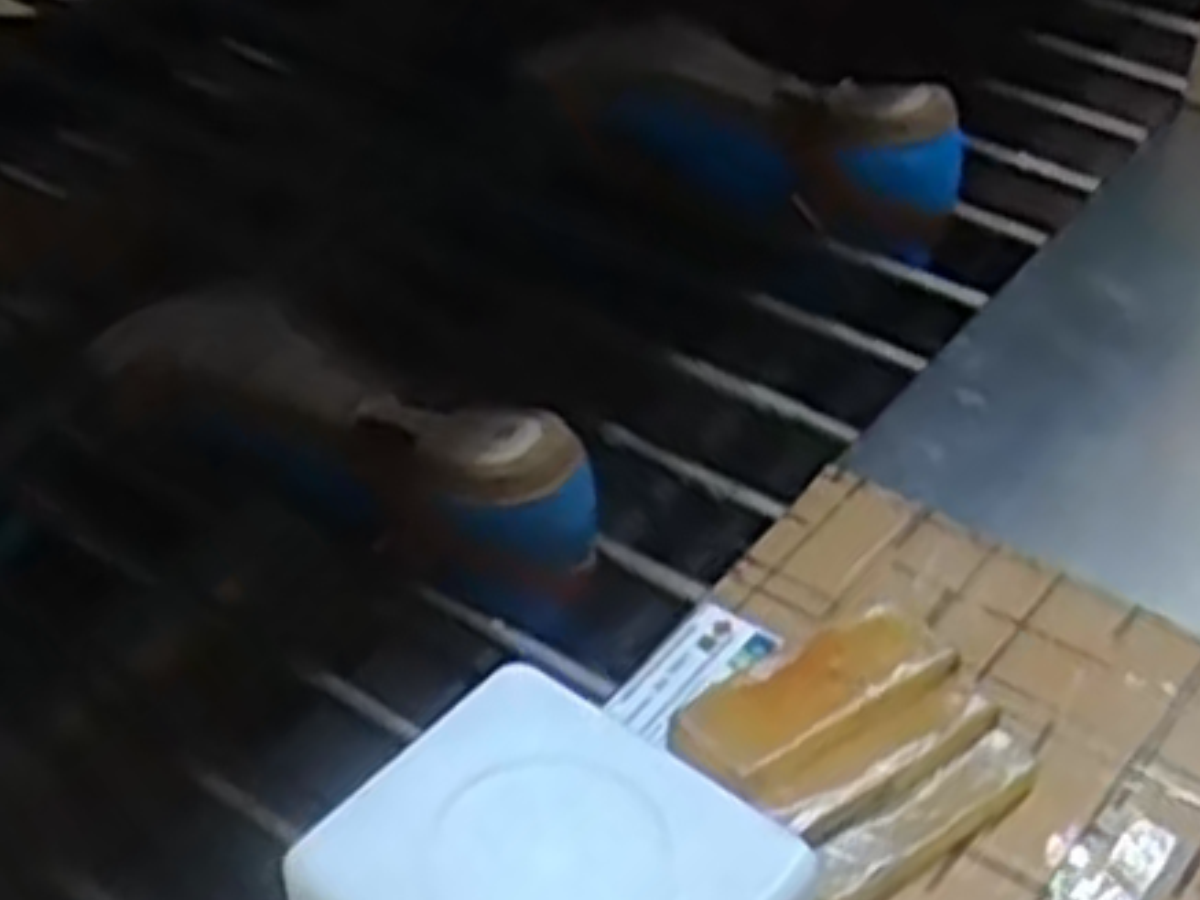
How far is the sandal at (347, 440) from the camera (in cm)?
72.0
